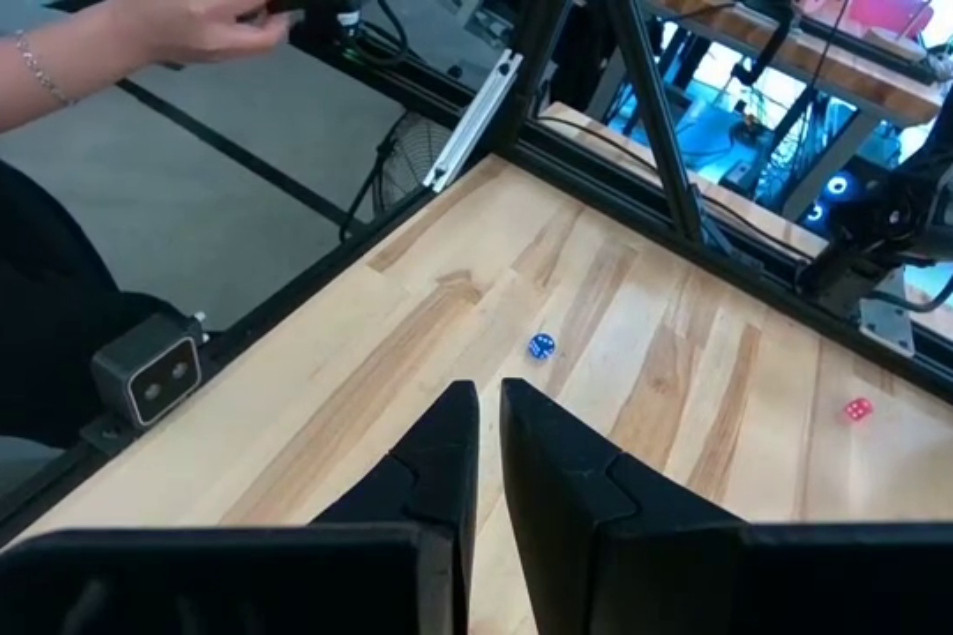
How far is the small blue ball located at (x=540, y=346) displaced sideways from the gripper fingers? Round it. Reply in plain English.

Centering the tool tip on the small blue ball located at (x=540, y=346) calls for a sideways translation of 0.06m to the right.

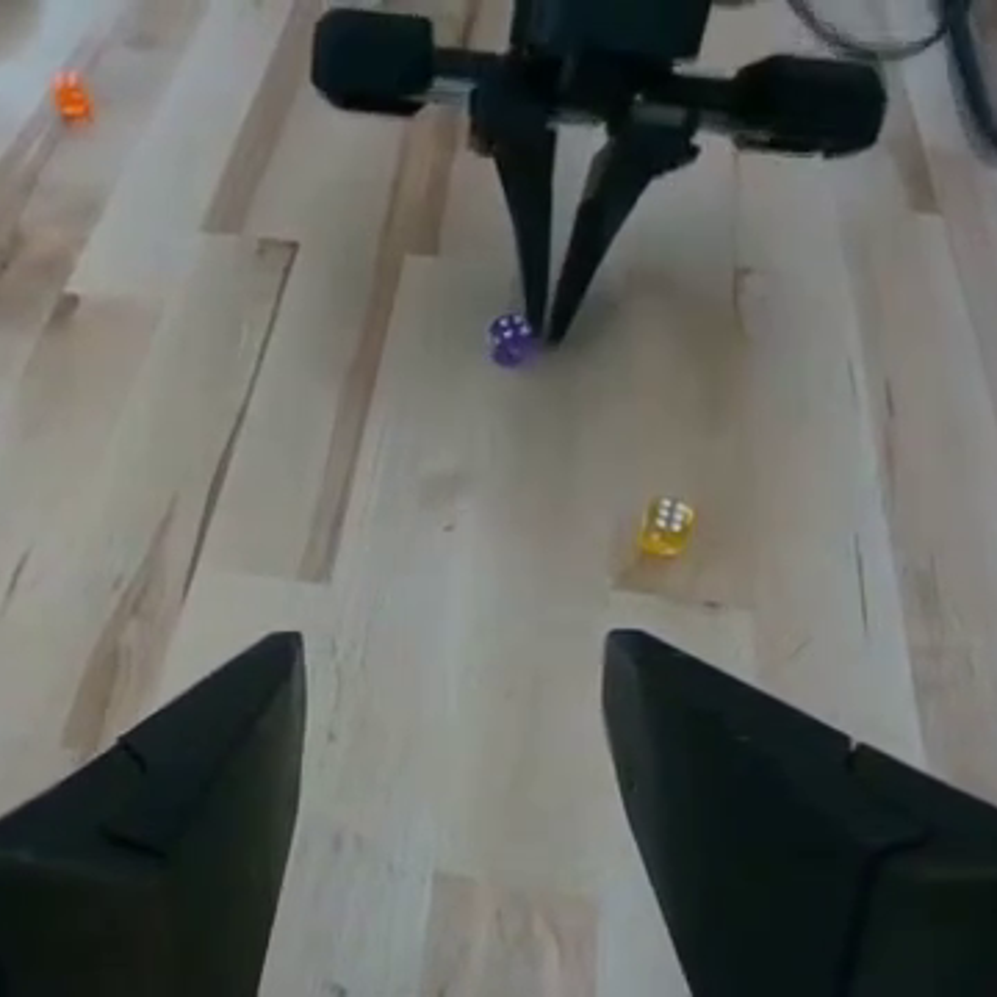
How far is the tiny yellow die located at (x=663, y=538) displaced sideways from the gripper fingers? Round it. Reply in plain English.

Centering the tool tip on the tiny yellow die located at (x=663, y=538) calls for a sideways translation of 0.08m to the right.

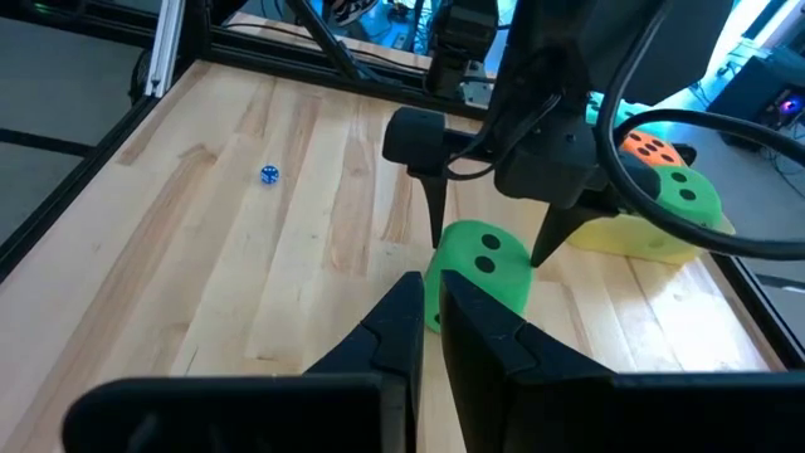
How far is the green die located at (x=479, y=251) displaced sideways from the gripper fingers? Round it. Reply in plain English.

Centering the tool tip on the green die located at (x=479, y=251) calls for a sideways translation of 0.05m to the right.

